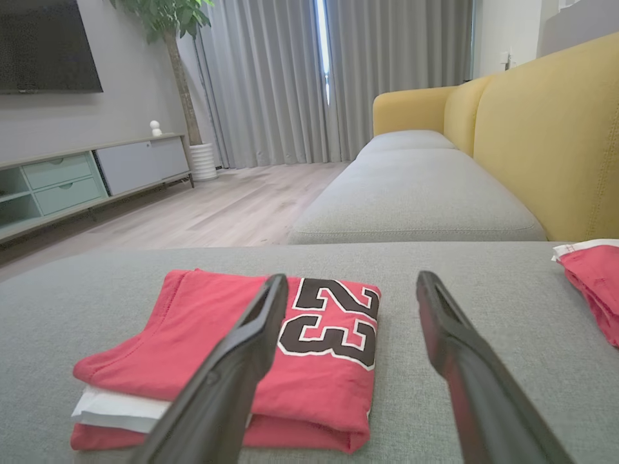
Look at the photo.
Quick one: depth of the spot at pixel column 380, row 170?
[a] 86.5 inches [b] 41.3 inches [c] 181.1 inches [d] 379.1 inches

[b] 41.3 inches

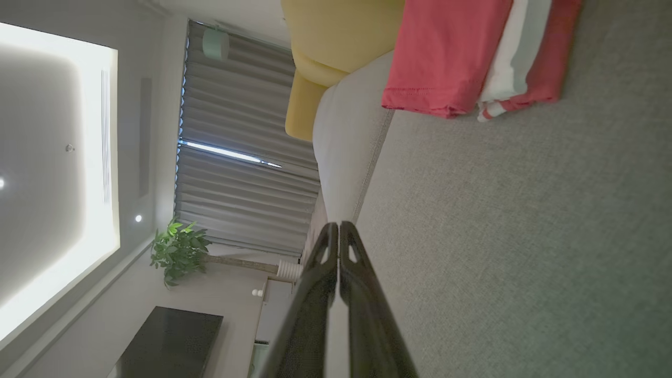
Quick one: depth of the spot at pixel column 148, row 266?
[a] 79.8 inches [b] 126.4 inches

[b] 126.4 inches

